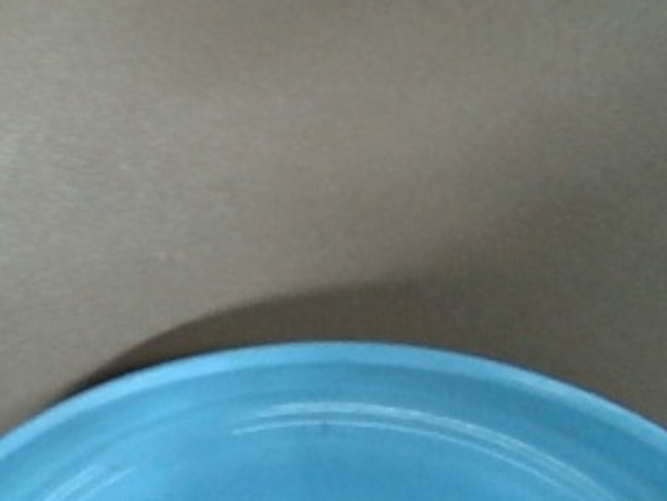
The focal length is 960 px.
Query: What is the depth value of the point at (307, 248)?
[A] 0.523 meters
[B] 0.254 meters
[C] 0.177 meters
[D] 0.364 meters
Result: C
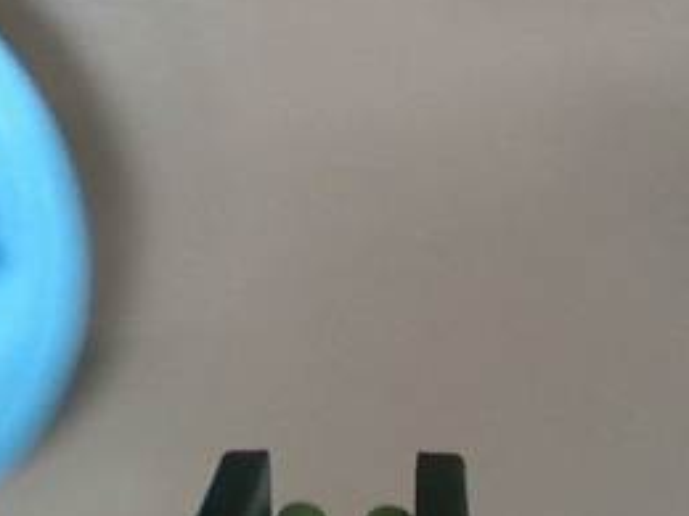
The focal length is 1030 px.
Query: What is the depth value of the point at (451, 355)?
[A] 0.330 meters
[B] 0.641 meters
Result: A
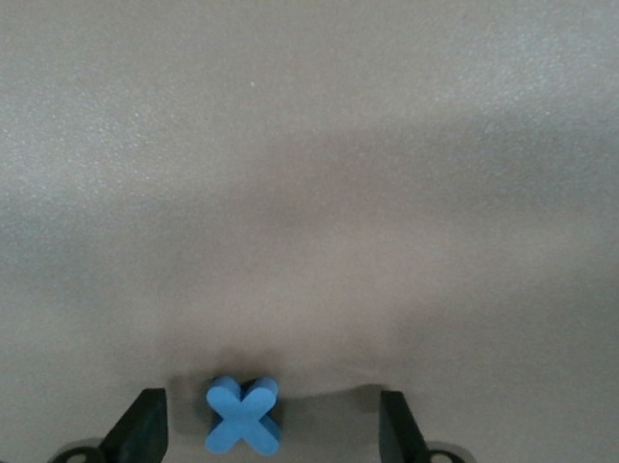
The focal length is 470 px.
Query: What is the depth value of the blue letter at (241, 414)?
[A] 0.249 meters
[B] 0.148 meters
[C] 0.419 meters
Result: B
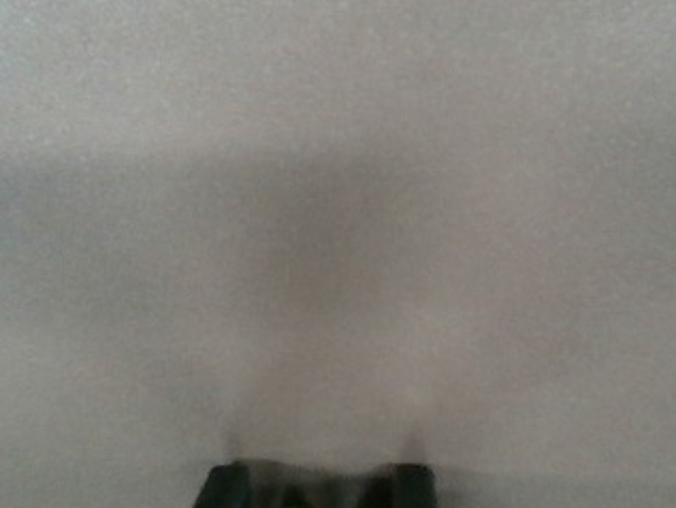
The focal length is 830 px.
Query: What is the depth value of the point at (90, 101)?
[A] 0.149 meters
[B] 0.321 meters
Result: A
